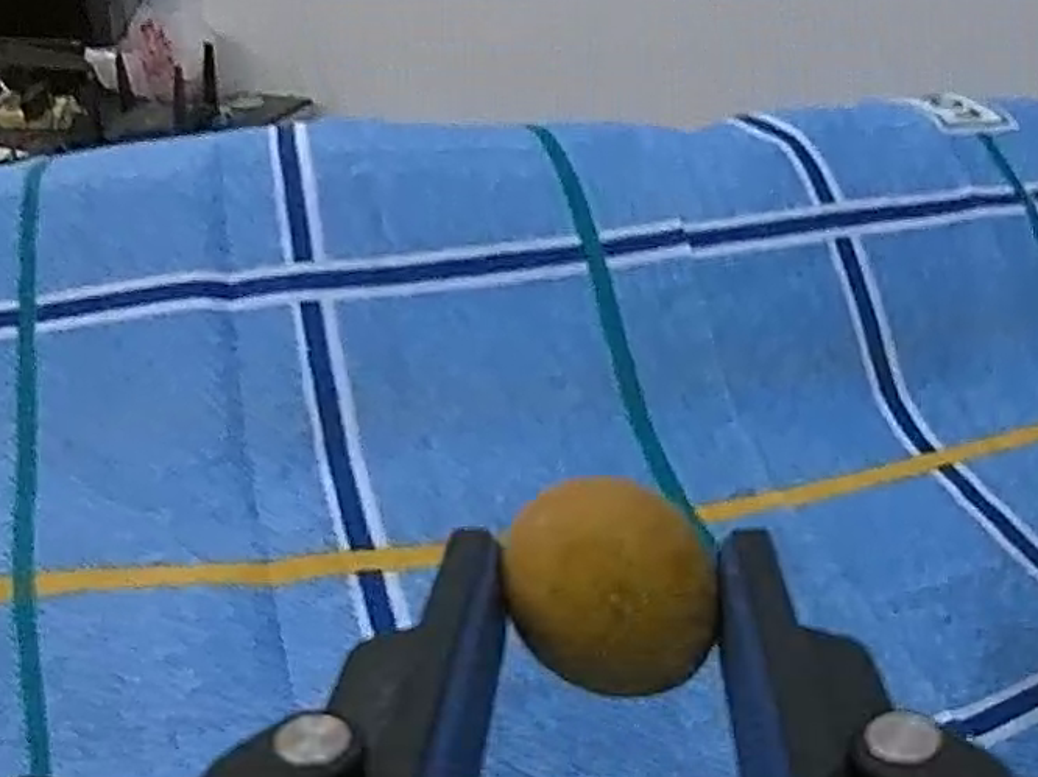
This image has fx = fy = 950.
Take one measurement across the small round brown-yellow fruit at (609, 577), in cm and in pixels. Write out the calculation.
True span ≈ 2.8 cm
Opposite edges: (599, 475), (621, 698)
Span in the image = √((621 − 599)² + (698 − 475)²) = 224 px
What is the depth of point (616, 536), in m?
0.110
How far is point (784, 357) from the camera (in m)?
0.260
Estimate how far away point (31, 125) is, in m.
1.297
